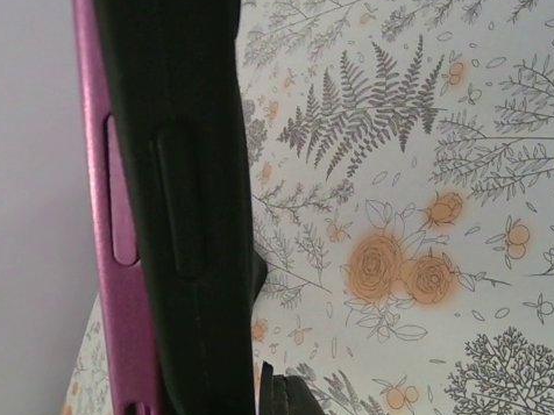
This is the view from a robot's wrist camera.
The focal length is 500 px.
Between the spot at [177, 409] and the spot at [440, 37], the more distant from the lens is the spot at [440, 37].
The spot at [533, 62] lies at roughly 26 centimetres from the camera.
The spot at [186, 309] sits 6 centimetres from the camera.
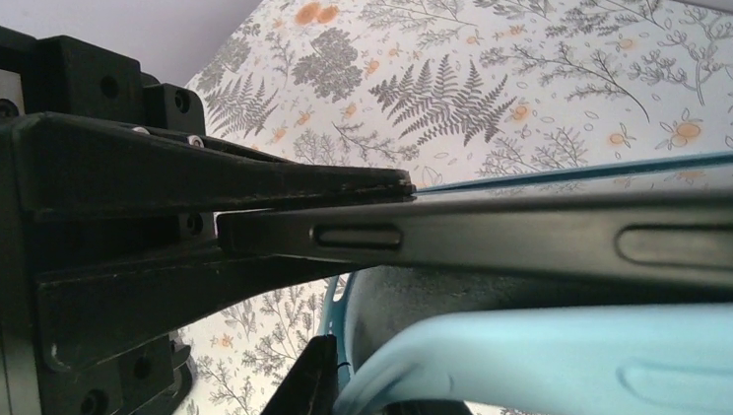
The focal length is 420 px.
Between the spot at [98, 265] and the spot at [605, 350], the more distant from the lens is the spot at [98, 265].
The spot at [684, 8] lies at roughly 33 centimetres from the camera.
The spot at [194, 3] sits 65 centimetres from the camera.
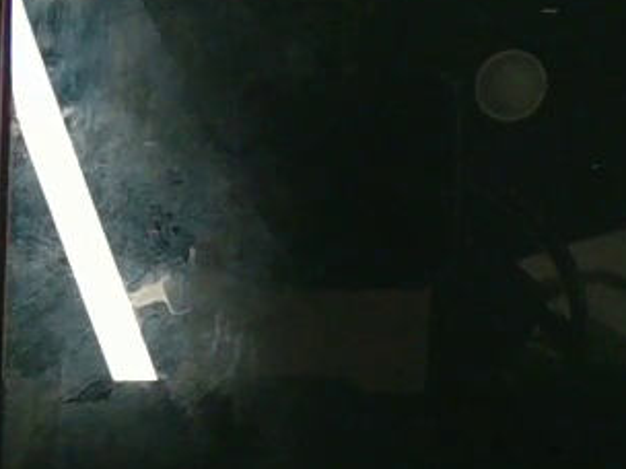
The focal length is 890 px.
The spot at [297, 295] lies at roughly 8 centimetres from the camera.
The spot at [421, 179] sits 8 centimetres from the camera.
